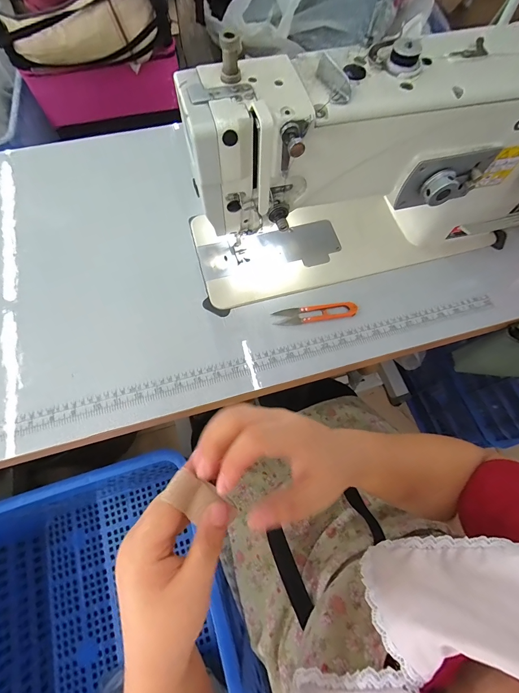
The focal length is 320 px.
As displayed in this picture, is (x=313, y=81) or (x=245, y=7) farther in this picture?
(x=245, y=7)

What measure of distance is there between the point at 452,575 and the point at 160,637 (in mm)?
204

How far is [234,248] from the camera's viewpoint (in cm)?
48.5

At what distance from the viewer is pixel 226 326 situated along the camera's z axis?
44.3cm

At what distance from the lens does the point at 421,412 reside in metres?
1.12

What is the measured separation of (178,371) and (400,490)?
28.6 cm

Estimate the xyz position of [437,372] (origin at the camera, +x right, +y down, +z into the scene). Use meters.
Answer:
(0.551, 0.080, 0.988)

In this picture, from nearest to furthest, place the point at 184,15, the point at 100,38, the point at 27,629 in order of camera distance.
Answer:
the point at 27,629
the point at 100,38
the point at 184,15

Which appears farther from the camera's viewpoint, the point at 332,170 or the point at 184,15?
the point at 184,15

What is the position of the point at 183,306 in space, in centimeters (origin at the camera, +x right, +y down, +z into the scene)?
(-11.1, -5.8, 45.8)

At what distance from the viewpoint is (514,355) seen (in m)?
0.52

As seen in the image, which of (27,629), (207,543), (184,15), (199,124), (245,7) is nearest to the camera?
(207,543)

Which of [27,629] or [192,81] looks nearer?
[192,81]

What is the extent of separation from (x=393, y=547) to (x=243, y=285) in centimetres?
35.4

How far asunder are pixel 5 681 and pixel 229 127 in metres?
0.88

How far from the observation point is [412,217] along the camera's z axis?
18.60 inches

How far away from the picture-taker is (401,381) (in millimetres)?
1128

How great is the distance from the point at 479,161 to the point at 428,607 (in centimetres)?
42.2

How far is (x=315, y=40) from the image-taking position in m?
0.92

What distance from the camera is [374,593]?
0.23m

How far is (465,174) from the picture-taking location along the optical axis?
0.37m

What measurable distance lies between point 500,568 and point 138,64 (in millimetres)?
1201

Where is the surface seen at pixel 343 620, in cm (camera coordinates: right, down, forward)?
(7.9, 26.0, 30.2)
